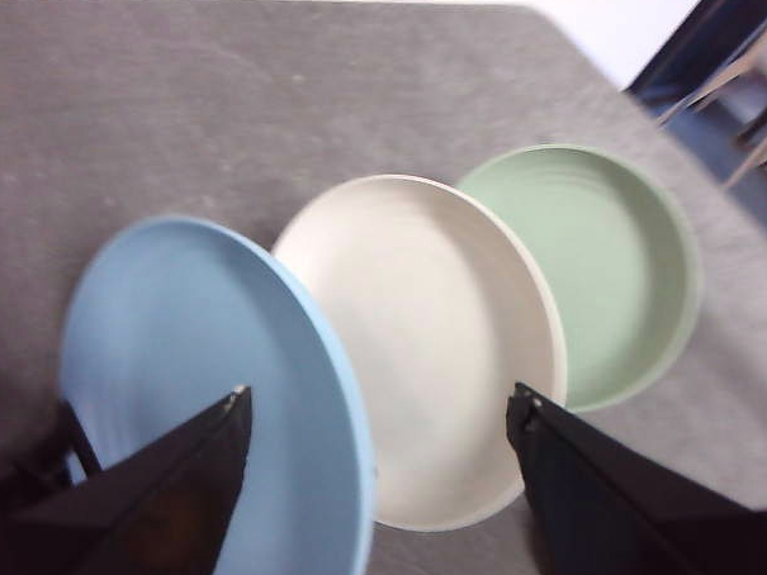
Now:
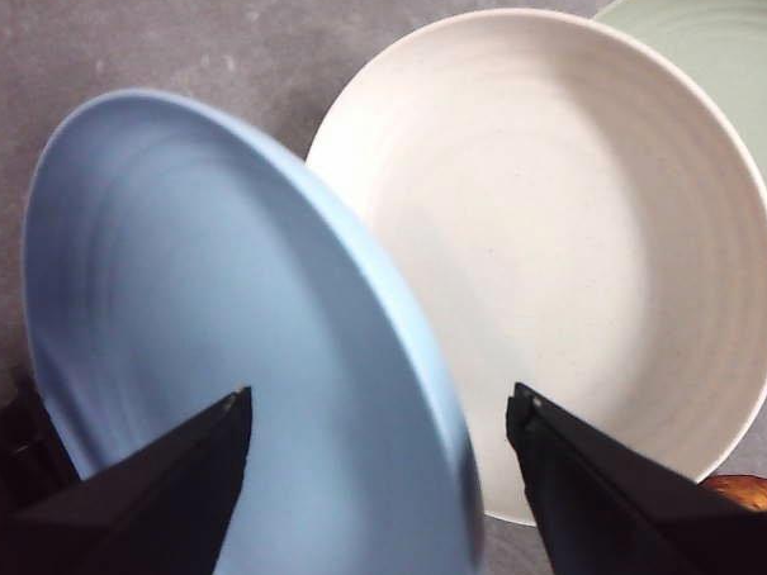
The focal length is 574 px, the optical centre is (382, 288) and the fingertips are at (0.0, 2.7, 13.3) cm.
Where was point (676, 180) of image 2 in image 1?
[507, 282]
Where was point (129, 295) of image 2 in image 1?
[146, 354]
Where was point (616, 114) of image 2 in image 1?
[472, 241]
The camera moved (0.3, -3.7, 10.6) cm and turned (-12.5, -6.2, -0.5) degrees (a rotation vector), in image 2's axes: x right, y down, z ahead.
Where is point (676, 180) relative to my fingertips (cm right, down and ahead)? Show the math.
Match in image 1: (507, 282)
Lens distortion: small
Without the rotation = (507, 282) rotated by (12.5, 6.2, 0.5) degrees = (579, 154)
Disparity in x = 579 − 676 = -97 px
Pixels from centre = 579 − 382 = 197 px
Depth = (focal length × move right − pixels from centre × move ahead) / disparity = (574 × 0.3 − 197 × 10.6) / (-97) = (172.2 − 2088.2) / (-97) = -1916 / (-97) = 19.8 cm
Right of the camera = (x − centre x) × depth / focal length = (676 − 382) × 19.8 / 574 = 10.1 cm
Down from the camera = (y − centre y) × depth / focal length = (180 − 288) × 19.8 / 574 = -3.7 cm
Offset = (right, down, depth) − fingertips = (10.1, -3.7, 19.8) − (0.0, 2.7, 13.3) = (10.1, -6.4, 6.5) cm
If I closed now, would that point be between the fingertips? no
